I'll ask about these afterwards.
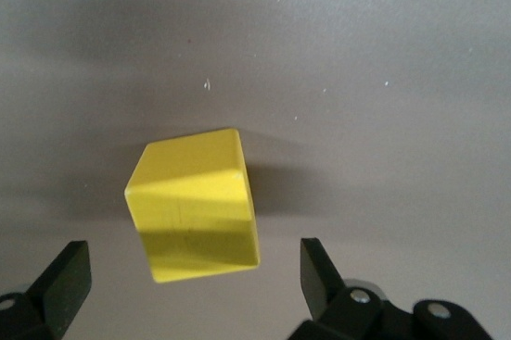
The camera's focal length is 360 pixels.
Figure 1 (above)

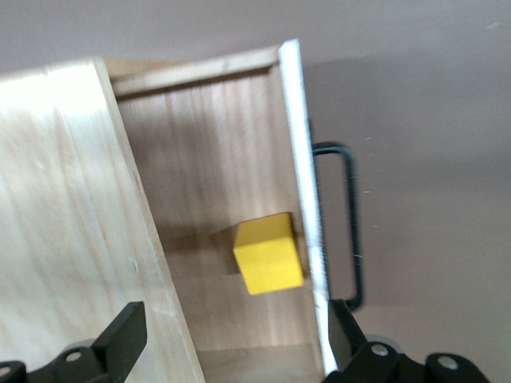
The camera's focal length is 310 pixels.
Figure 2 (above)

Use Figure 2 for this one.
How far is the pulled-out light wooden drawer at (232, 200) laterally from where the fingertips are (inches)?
0.5 in to the left
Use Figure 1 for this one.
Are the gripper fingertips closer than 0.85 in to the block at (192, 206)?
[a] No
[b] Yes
a
